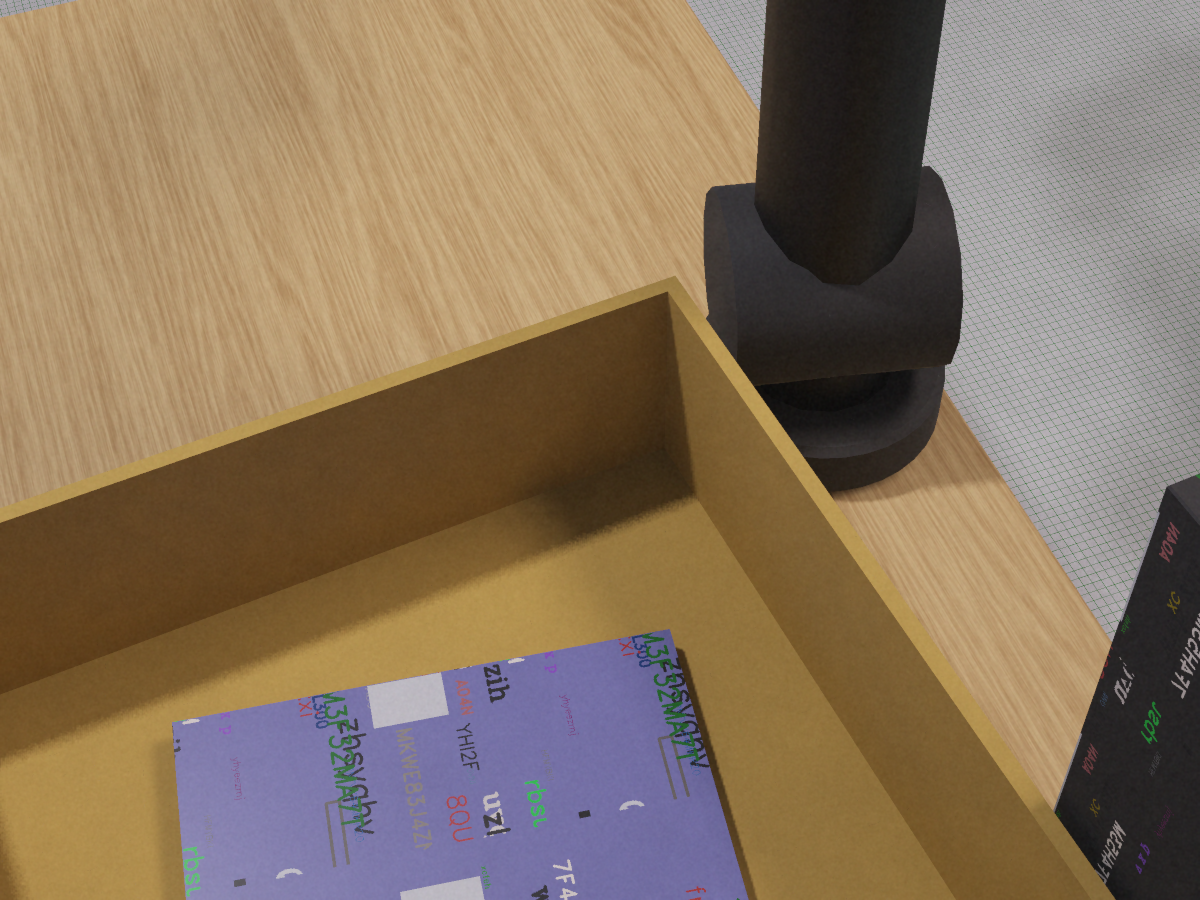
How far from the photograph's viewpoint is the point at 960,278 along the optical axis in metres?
0.895

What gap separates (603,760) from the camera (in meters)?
0.848

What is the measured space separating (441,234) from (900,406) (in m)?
0.302

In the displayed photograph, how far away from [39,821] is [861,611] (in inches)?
15.10

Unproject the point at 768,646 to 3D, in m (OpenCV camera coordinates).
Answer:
(0.082, 0.095, 0.905)

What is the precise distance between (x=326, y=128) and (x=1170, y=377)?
99.7 cm

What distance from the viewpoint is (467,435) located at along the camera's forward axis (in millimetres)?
908

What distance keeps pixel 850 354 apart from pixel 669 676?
0.180 meters

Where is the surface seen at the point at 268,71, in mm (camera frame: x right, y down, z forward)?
(-213, -243, 1197)

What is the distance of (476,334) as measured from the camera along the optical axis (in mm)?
1045

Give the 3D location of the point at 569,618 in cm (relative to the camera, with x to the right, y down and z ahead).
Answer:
(-1.5, 8.3, 91.7)

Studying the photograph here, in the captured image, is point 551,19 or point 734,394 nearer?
point 734,394

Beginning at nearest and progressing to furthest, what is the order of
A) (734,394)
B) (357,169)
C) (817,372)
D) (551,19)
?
(734,394), (817,372), (357,169), (551,19)

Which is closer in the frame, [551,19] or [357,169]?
[357,169]

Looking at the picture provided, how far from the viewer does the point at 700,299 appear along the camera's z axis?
1.061m

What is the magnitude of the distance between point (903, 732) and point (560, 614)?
191mm

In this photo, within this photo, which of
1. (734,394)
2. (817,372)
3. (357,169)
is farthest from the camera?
(357,169)

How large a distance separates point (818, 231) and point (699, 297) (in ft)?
0.658

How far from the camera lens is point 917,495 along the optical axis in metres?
0.967

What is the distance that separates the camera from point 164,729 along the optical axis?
87.9cm

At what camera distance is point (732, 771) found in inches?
33.88

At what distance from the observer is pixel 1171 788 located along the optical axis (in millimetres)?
638

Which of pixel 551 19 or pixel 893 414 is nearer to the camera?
pixel 893 414
